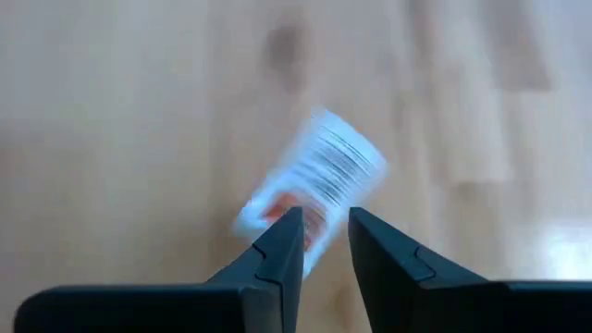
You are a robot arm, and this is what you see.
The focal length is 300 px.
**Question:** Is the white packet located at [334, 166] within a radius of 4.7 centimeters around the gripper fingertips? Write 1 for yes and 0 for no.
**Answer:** 1

